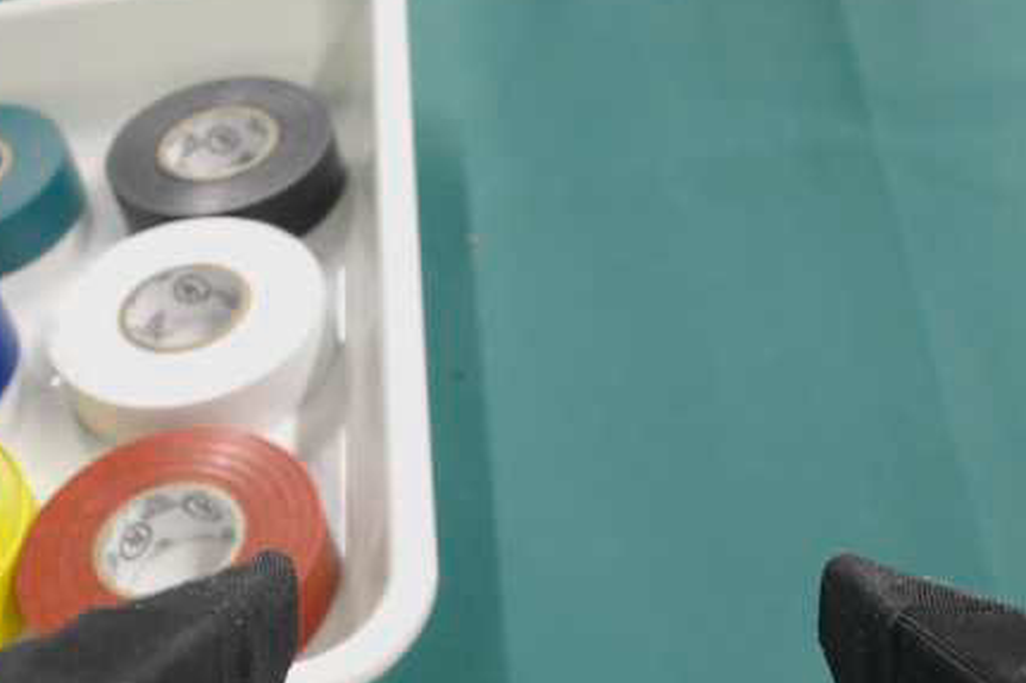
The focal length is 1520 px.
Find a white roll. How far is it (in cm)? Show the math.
Position in the image: (194, 324)
Opposite edges: (51, 341), (324, 313)
Apparent size = √((324 − 51)² + (341 − 313)²) = 274 px
Real size ≈ 7.4 cm
Distance = focal length × real size ÷ apparent size = 1520 × 7.4 ÷ 274 = 41.1 cm
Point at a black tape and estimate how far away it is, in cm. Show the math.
Position in the image: (289, 182)
Opposite edges: (110, 151), (339, 157)
Apparent size = √((339 − 110)² + (157 − 151)²) = 229 px
Real size ≈ 7.1 cm
Distance = focal length × real size ÷ apparent size = 1520 × 7.1 ÷ 229 = 47.1 cm
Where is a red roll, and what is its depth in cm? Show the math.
Position in the image: (172, 508)
Opposite edges: (35, 525), (329, 541)
Apparent size = √((329 − 35)² + (541 − 525)²) = 294 px
Real size ≈ 7.4 cm
Distance = focal length × real size ÷ apparent size = 1520 × 7.4 ÷ 294 = 38.3 cm
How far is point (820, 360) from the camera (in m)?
0.402
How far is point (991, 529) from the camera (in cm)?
35.9
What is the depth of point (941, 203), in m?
0.436
